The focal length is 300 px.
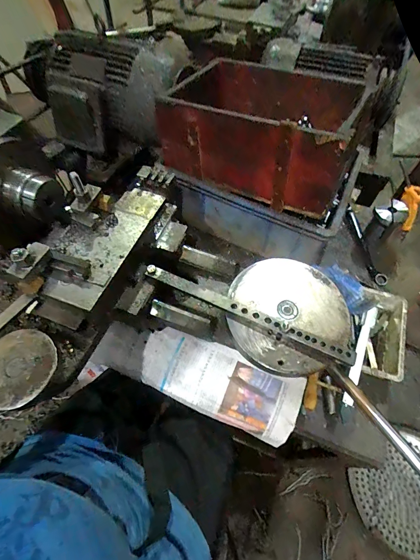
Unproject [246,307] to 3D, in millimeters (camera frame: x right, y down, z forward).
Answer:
(56, 41, 455)

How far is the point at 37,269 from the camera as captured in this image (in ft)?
1.303

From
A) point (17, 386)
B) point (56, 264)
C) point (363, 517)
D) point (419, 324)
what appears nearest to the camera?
point (17, 386)

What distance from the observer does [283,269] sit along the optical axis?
508 millimetres

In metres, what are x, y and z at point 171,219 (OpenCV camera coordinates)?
(-0.073, -0.115, 0.568)

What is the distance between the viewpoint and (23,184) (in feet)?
1.469

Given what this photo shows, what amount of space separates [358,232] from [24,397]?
76.1 centimetres

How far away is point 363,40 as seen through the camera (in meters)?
0.896

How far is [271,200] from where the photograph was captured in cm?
58.1

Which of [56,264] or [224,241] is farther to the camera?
[224,241]

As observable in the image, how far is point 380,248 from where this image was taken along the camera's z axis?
2.384 feet

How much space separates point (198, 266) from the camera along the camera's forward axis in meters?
0.546

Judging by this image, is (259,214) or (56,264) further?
(259,214)

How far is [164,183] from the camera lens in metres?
0.569

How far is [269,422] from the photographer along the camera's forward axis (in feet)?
1.623

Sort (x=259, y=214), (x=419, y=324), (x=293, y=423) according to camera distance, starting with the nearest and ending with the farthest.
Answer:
(x=293, y=423)
(x=259, y=214)
(x=419, y=324)

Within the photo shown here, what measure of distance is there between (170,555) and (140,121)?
2.529 ft

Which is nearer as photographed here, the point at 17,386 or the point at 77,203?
the point at 17,386

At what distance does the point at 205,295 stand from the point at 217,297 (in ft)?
0.063

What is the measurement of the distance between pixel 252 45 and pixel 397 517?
1643 mm

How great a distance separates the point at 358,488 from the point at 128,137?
1327 mm

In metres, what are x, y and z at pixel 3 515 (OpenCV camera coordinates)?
(-0.170, 0.194, 0.246)

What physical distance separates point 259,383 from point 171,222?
0.329 meters
